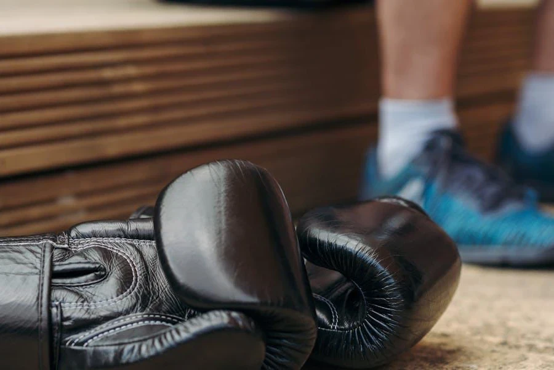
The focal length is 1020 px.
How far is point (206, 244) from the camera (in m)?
0.763
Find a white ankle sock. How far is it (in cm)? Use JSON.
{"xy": [409, 129], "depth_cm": 121.3}
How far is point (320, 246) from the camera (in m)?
0.814
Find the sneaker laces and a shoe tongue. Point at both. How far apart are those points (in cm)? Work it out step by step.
Sneaker laces: pixel (471, 173), depth ≈ 117.9 cm
Shoe tongue: pixel (446, 139), depth ≈ 119.7 cm
Offset in the image plane ≈ 4.8 cm
Depth offset = 119.7 − 117.9 = 1.8 cm
Distance = √(offset in the image plane² + depth offset²) = √(4.8² + 1.8²) = 5.1 cm
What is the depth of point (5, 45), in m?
1.060
